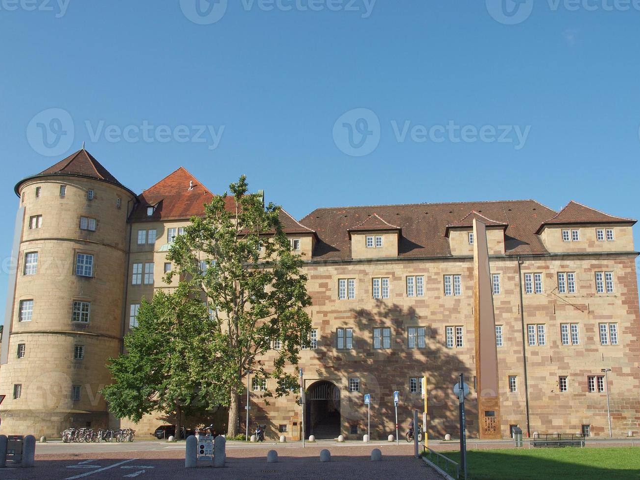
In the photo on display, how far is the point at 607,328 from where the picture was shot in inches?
1826

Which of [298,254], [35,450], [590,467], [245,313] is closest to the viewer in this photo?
[590,467]

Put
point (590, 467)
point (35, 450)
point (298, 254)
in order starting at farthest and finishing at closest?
point (298, 254)
point (35, 450)
point (590, 467)

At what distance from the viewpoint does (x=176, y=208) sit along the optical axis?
179ft

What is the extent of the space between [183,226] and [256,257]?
42.3ft

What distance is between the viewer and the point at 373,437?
4623 centimetres

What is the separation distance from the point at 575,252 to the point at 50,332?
3786cm

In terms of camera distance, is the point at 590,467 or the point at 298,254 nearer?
the point at 590,467

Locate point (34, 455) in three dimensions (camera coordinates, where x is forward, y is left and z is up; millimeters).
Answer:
(25663, 10987, -8283)

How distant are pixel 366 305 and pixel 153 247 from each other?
18047mm

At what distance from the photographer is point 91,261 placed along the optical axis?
50649mm

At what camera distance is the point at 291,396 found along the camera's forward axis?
47370mm

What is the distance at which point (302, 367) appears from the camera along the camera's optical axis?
47.4 m

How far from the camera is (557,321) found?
153ft

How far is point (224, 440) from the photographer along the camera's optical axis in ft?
77.9

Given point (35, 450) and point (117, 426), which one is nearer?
point (35, 450)

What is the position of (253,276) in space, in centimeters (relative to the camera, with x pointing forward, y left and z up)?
(4177, 417, -231)

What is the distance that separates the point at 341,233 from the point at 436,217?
25.4 ft

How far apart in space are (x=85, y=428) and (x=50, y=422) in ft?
7.83

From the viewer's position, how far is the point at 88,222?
5118cm

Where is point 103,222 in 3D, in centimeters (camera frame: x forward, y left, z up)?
(5190, 1684, 135)

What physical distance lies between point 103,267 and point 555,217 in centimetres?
3415
